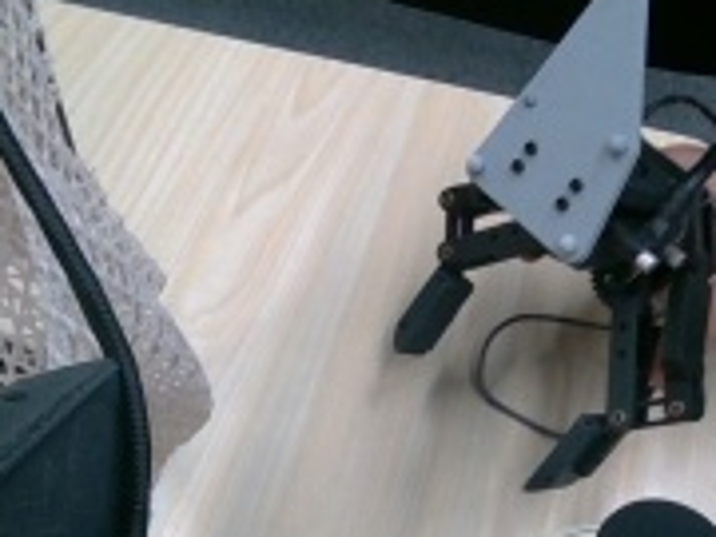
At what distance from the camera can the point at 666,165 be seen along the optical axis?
0.278m

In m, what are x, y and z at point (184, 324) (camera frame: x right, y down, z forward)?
(-0.079, 0.027, 0.416)

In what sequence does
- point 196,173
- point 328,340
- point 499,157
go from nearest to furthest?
point 499,157, point 328,340, point 196,173

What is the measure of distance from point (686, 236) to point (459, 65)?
1.149 metres

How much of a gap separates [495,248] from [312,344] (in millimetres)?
111

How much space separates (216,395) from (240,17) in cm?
114.4

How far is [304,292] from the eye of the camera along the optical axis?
0.434 metres

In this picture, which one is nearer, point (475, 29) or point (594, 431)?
point (594, 431)

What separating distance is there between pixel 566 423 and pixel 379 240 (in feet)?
0.459

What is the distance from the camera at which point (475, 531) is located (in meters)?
0.349

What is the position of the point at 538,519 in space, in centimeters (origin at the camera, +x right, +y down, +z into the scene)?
(7.7, 10.6, 35.3)

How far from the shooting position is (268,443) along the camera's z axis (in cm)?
37.6

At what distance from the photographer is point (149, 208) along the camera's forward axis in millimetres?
466

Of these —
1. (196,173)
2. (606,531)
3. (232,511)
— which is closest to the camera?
(606,531)

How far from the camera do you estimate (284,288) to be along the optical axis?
43.5cm

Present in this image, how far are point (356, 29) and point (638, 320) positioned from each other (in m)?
1.205

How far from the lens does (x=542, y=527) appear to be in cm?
35.0

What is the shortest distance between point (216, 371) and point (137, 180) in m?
0.131

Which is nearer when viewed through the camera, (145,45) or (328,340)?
(328,340)

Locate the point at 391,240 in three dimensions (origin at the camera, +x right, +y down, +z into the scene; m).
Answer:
(0.019, -0.014, 0.459)

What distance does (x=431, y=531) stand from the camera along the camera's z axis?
349 millimetres

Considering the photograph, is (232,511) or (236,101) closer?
(232,511)

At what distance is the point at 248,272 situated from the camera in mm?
440
